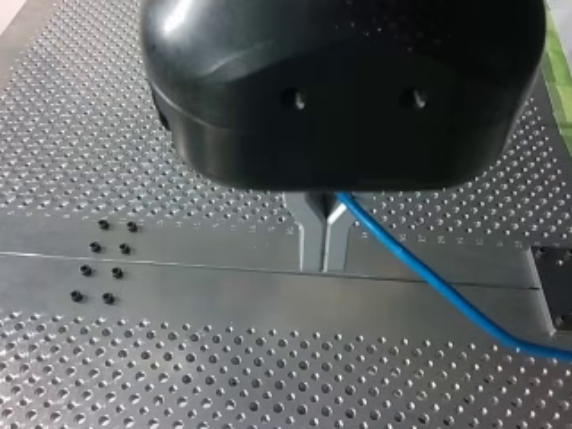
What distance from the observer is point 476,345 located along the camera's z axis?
1.609 feet

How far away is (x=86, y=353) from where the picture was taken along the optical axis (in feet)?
1.561

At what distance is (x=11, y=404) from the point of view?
44.2 cm

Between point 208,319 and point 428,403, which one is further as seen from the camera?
point 208,319

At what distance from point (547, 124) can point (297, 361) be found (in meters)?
0.470

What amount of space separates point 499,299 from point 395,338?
0.378 feet

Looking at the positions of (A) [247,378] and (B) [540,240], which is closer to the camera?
(A) [247,378]

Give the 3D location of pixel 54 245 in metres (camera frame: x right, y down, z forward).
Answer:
(-0.237, 0.032, 0.556)

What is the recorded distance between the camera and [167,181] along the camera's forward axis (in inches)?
24.51

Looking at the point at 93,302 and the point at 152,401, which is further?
the point at 93,302

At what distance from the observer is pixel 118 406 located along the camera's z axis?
1.461 feet

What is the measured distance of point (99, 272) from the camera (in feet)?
1.755

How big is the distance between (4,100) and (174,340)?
437mm

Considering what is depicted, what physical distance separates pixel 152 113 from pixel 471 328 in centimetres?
46.2

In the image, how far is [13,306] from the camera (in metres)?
0.506

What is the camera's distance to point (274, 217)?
23.23 inches

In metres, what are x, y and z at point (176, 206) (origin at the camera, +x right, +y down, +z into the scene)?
(-0.121, -0.009, 0.597)

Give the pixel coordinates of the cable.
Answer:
(437, 288)
